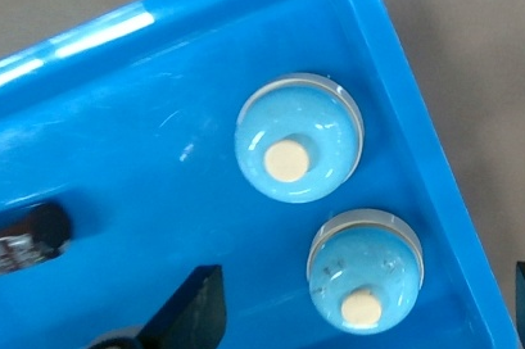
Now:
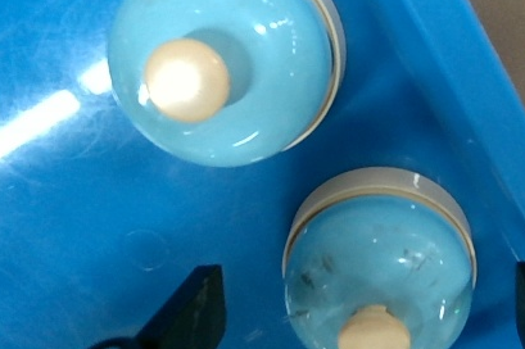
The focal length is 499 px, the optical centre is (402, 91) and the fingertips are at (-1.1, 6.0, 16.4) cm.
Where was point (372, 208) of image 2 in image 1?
[368, 234]
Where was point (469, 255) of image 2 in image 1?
[419, 268]
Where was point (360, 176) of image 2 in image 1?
[362, 214]
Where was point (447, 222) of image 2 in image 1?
[409, 246]
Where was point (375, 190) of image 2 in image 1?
[370, 224]
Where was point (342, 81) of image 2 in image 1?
[360, 158]
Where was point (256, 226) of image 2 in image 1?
[294, 234]
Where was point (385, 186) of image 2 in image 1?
[376, 222]
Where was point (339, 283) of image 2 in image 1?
[345, 275]
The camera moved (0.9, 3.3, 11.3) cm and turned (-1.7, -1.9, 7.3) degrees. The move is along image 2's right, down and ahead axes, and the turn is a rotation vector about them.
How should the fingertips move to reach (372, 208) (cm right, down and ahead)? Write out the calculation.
Same point in image 1: (368, 234)
Lens distortion: small
Corrected for the turn = (368, 234) rotated by (1.7, 1.9, -7.3) degrees = (402, 220)
Shift in x = 402 - 372 = 30 px
Pixels from centre = 402 - 402 = 0 px
Depth = (focal length · move right - pixels from centre · move ahead) / shift = (499 · 0.9 - 0 · 11.3) / 30 = (449.1 - 0) / 30 = 449.1 / 30 = 15.0 cm
Right of the camera = (x - centre x) · depth / focal length = (372 - 402) · 15.0 / 499 = -0.9 cm
Down from the camera = (y - centre y) · depth / focal length = (208 - 91) · 15.0 / 499 = 3.5 cm
From the fingertips = (right, down, depth) - fingertips = (-0.9, 3.5, 15.0) - (-1.1, 6.0, 16.4) = (0.2, -2.5, -1.4) cm
Between the fingers? no
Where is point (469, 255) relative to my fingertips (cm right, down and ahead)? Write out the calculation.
Same point in image 1: (419, 268)
Lens distortion: small, but the shift is too small to rely on once the turn is undone
Depth by eye ≈ 15.2 cm
Right of the camera = (x - centre x) · depth / focal length = (469 - 402) · 15.2 / 499 = 2.0 cm
Down from the camera = (y - centre y) · depth / focal length = (255 - 91) · 15.2 / 499 = 5.0 cm
From the fingertips = (right, down, depth) - fingertips = (2.0, 5.0, 15.2) - (-1.1, 6.0, 16.4) = (3.1, -1.0, -1.2) cm
Between the fingers? maybe
